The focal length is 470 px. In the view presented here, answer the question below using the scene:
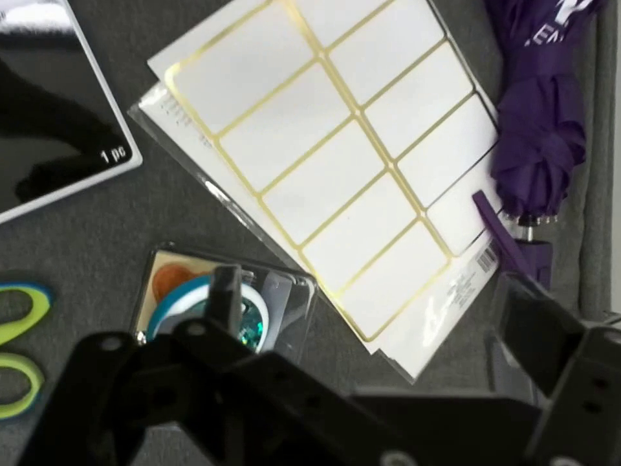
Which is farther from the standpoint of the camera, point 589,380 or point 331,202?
point 331,202

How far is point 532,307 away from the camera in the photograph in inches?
5.60

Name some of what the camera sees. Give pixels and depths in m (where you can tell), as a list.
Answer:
- teal tub (255, 316): 0.296 m
- clear container (294, 324)

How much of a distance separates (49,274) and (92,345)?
0.215 m

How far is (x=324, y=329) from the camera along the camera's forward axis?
0.372 metres

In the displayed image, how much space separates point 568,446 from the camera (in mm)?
74

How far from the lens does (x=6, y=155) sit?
0.264 meters

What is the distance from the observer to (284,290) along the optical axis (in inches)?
13.80

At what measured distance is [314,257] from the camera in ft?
1.185

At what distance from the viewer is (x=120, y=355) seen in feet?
0.331

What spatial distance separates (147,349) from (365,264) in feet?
0.920

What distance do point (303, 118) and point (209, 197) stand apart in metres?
0.090

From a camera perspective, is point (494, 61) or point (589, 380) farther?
point (494, 61)

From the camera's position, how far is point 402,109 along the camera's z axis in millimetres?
380

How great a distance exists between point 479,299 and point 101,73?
0.353 m

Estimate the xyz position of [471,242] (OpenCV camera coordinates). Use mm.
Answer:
(139, 8, 422)

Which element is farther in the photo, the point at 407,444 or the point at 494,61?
the point at 494,61

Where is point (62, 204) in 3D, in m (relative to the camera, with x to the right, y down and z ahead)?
(-0.153, -0.018, 0.285)
